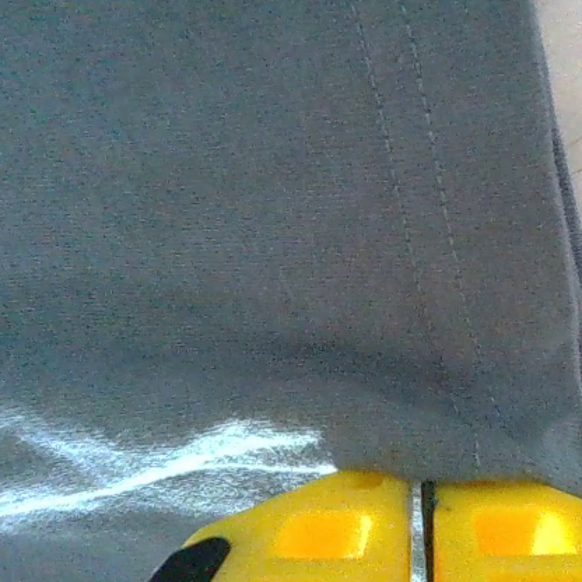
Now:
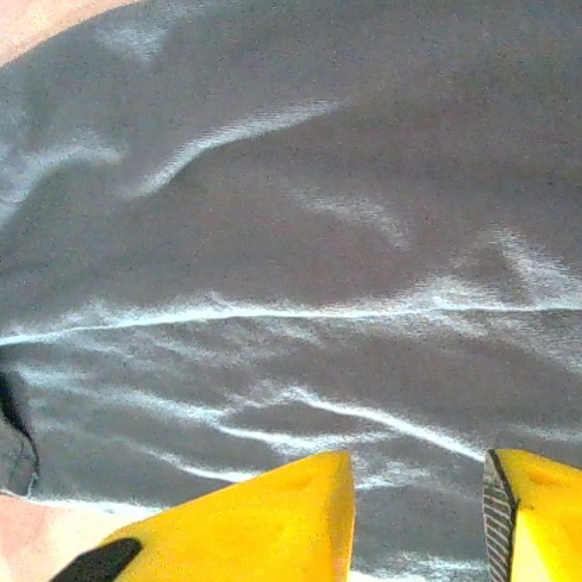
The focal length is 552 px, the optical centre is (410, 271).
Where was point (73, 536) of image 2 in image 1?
out of view
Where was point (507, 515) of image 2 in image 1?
on the gripper
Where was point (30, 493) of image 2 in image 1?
out of view
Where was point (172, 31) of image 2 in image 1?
out of view
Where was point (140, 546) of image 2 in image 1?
on the gripper
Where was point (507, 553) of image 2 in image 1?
on the gripper
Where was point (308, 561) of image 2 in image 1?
on the gripper
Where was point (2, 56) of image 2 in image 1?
out of view
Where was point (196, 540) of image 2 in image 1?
on the gripper
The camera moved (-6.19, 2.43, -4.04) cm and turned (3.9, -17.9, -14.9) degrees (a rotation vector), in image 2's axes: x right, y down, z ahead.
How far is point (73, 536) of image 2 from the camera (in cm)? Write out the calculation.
Match in image 1: out of view, so can't triangulate
Estimated depth: about 35.9 cm
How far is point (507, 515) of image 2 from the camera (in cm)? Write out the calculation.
Match in image 1: it moves with the camera, so can't triangulate
Estimated depth: about 7.4 cm
